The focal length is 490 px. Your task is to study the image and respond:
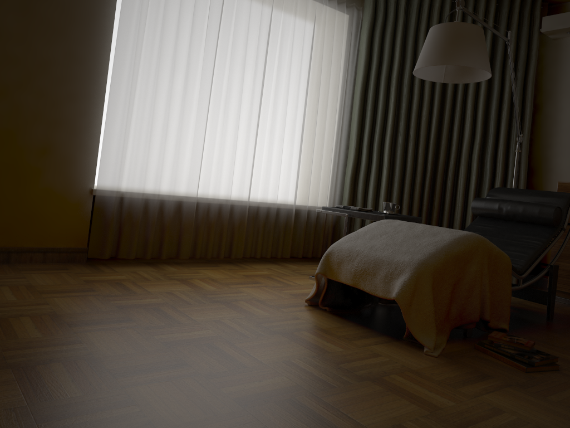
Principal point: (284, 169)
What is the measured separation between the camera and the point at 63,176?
10.1ft

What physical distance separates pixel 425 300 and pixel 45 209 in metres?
2.27

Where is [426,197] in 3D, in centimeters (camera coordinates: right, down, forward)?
(123, 24, 429)

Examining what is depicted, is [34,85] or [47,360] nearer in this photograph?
[47,360]

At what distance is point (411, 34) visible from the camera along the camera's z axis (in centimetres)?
432

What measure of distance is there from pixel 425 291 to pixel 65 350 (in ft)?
4.80

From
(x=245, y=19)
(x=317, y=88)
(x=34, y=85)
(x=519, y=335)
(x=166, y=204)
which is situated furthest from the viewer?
(x=317, y=88)

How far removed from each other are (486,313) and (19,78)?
2882 mm

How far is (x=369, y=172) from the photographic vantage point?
439 cm

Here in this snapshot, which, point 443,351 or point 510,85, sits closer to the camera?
point 443,351

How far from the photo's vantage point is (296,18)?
405 cm

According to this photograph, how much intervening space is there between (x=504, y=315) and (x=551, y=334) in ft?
1.17

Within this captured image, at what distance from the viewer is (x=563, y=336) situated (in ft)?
8.68

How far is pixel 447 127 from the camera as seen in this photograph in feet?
14.1

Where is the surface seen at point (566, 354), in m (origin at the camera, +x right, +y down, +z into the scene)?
(1.33, 0.87, 2.33)

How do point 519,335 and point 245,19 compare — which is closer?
point 519,335

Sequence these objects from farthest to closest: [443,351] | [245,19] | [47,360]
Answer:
1. [245,19]
2. [443,351]
3. [47,360]

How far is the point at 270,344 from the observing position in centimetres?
199

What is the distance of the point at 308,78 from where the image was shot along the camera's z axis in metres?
4.11

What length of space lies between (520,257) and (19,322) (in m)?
2.63

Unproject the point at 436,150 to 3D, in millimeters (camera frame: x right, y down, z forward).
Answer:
(1344, -168, 4373)

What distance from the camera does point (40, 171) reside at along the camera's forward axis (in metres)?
2.99

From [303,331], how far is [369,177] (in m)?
2.37
